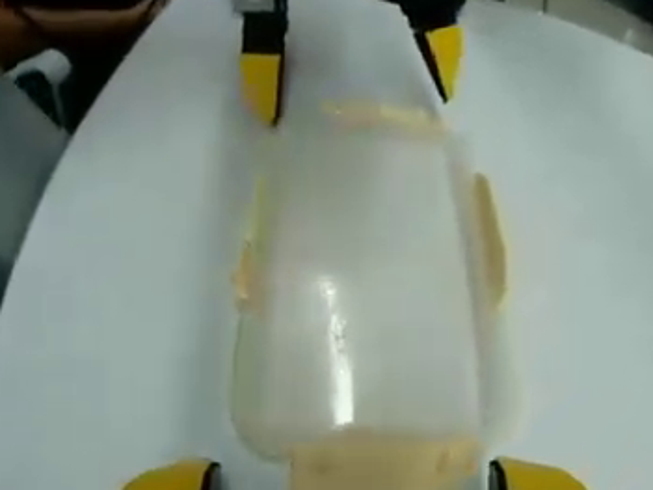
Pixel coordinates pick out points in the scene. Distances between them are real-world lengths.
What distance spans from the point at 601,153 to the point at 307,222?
0.730ft

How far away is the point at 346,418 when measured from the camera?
139mm

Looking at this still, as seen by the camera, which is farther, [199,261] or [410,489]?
[199,261]

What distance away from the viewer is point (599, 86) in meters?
0.292

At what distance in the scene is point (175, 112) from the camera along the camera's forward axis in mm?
234

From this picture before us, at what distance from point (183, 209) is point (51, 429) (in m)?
0.126

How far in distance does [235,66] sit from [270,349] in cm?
21.0

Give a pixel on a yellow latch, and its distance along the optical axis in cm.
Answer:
(382, 472), 12.7 cm

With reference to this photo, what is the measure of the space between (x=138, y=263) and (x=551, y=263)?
0.206 meters

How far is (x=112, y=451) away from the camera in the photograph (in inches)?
5.00

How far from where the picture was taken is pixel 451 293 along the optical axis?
169mm

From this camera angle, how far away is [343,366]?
150mm

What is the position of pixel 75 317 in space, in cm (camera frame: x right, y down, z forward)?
(-12.0, 3.2, 15.8)

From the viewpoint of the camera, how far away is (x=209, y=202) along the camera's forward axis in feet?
0.634

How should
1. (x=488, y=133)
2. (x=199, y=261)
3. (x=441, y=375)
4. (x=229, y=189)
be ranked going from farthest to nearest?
1. (x=488, y=133)
2. (x=229, y=189)
3. (x=199, y=261)
4. (x=441, y=375)

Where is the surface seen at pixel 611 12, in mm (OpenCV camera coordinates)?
(2691, -2366, 2585)

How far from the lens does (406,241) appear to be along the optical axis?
183 millimetres

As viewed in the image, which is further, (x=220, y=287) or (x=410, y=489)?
(x=220, y=287)

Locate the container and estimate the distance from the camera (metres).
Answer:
(365, 304), 0.165 metres
